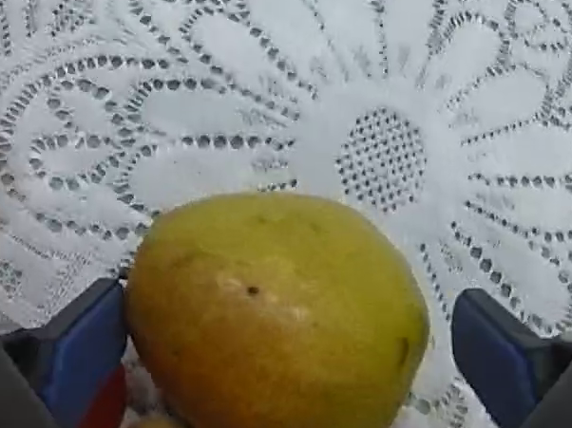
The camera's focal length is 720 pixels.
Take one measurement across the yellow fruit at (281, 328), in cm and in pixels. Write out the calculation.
Real size ≈ 5.9 cm
Edges: (129, 328), (428, 328)
Size in the image = 428 - 129 = 299 px
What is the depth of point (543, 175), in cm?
23.3
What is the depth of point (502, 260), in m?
0.214
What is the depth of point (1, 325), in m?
0.173
